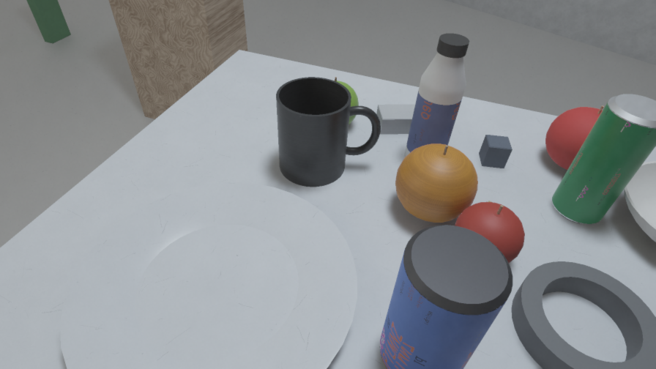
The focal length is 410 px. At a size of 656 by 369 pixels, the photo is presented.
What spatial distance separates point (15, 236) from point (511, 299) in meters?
0.475

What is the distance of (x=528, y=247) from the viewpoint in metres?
0.417

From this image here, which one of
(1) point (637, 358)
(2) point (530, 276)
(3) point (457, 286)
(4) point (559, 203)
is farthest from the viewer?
(4) point (559, 203)

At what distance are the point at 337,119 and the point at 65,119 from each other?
213.5 centimetres

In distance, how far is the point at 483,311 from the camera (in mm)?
228

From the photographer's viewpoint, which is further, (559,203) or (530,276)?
(559,203)

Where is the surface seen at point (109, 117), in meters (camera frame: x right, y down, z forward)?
(-1.119, -0.343, 2.093)

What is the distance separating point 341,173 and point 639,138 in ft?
0.945

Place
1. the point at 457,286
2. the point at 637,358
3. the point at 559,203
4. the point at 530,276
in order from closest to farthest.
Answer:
the point at 457,286 < the point at 637,358 < the point at 530,276 < the point at 559,203

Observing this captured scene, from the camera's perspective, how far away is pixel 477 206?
381 mm

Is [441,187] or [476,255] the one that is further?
[441,187]

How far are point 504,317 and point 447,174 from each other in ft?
0.444

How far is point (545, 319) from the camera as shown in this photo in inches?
13.04

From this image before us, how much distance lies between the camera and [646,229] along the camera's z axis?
1.336 ft

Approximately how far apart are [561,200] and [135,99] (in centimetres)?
226.2

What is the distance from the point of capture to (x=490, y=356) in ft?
1.087

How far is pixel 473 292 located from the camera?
23.3 cm

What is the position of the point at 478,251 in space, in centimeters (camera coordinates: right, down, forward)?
(9.4, 4.2, 25.5)

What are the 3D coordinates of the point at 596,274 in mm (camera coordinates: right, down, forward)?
(240, 81, 366)

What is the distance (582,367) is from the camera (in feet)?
0.997

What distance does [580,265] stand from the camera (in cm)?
37.3

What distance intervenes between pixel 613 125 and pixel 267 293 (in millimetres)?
347
